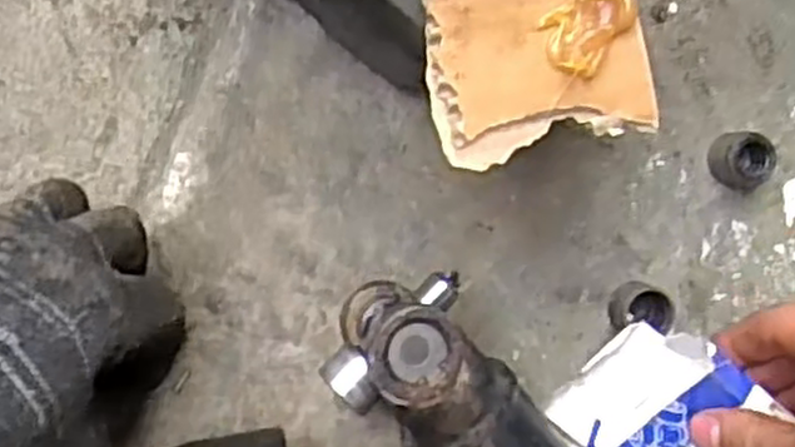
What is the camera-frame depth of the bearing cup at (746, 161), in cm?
42.4
